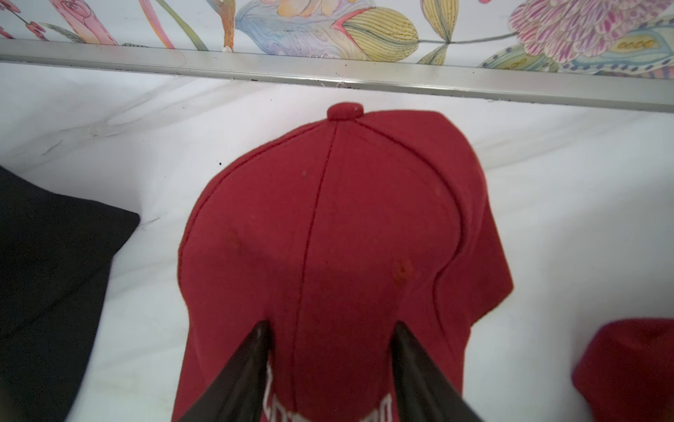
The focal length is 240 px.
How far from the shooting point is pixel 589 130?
162 mm

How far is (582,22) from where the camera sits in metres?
0.168

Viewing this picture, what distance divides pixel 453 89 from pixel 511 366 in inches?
7.22

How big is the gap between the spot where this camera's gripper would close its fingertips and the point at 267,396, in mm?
29

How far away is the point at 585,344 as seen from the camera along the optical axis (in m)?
0.130

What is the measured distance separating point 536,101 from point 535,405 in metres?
0.187

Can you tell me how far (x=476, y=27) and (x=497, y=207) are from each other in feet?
0.433

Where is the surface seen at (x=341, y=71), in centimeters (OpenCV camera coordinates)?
(1.1, -11.0, 21.3)

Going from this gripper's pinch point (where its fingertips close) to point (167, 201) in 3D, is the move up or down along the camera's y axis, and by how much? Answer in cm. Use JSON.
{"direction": "up", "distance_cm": 5.1}

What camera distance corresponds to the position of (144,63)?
0.795ft

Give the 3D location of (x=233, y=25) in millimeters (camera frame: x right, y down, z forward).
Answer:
(-88, -151, 216)

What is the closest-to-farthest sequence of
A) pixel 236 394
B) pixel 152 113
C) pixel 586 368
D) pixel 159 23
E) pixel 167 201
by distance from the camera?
pixel 236 394, pixel 586 368, pixel 167 201, pixel 152 113, pixel 159 23

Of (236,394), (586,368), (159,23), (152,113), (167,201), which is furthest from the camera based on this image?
(159,23)

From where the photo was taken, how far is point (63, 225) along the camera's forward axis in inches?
5.18

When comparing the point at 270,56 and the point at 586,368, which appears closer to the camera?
the point at 586,368

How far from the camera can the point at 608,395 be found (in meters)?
0.120

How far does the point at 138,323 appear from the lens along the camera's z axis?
0.525 ft

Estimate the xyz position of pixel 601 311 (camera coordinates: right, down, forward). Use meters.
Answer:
(0.154, 0.058, 0.133)

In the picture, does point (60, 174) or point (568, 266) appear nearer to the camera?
point (568, 266)

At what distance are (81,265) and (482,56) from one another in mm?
331

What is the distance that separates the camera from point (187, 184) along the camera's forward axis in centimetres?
18.3

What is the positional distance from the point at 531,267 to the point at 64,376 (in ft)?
0.964

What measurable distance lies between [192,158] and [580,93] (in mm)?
307

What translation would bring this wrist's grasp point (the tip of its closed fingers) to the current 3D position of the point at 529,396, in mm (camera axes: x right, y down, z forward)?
(108, 47, 32)

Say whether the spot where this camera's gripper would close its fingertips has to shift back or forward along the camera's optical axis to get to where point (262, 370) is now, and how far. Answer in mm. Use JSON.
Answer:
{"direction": "back", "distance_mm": 17}

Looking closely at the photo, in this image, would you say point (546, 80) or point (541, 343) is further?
point (546, 80)

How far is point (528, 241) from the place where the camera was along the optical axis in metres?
0.147
